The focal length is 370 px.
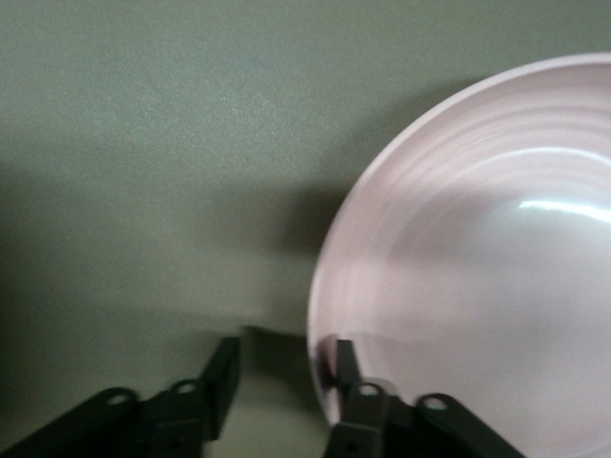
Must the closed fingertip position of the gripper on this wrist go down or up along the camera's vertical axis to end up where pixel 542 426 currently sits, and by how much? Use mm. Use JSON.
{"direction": "down", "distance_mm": 25}

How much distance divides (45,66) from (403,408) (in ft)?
0.623

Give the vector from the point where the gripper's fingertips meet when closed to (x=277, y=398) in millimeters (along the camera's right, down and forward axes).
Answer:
(-4, 16, 10)

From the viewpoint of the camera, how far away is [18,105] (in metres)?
0.155

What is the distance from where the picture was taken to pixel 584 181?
5.90 inches

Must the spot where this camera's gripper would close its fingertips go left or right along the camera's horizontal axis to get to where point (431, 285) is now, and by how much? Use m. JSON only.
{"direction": "right", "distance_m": 0.063}

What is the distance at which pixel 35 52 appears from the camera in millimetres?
152

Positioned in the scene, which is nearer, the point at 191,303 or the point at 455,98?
the point at 455,98

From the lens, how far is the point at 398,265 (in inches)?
6.13

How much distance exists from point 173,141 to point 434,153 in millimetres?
107

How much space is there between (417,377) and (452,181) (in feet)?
0.288

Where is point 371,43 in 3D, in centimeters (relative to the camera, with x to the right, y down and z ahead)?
(2.6, -7.6, 14.8)

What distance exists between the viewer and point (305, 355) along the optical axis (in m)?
0.172

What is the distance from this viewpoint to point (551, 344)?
0.161 m

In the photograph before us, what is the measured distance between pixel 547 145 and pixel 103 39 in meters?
0.184

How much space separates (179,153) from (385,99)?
0.291 feet

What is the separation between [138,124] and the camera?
155 millimetres

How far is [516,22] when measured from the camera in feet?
0.478

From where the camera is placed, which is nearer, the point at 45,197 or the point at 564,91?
the point at 564,91

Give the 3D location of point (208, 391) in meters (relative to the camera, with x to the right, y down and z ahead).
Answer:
(-0.034, 0.054, 0.124)

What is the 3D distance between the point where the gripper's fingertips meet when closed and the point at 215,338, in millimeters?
36

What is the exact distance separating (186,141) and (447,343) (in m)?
0.143

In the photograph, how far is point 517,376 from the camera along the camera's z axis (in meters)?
0.163

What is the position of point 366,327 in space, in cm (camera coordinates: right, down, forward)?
(2.5, 4.1, 15.9)

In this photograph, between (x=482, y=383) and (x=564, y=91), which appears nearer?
(x=564, y=91)
